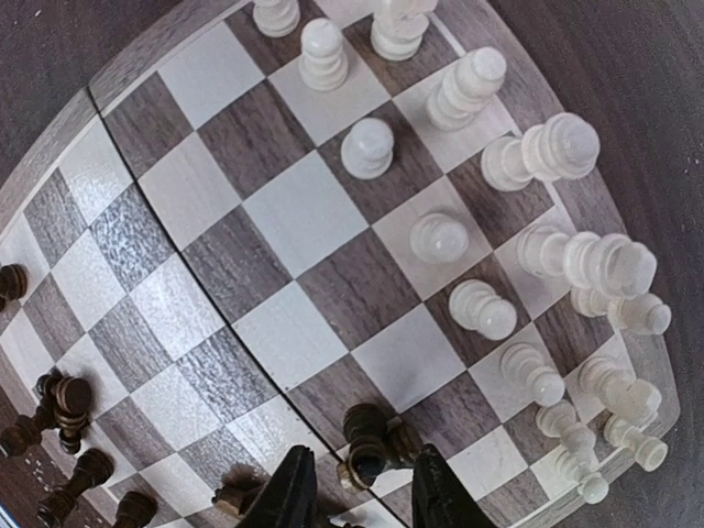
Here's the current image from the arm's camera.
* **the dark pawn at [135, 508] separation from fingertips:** 12.3 centimetres
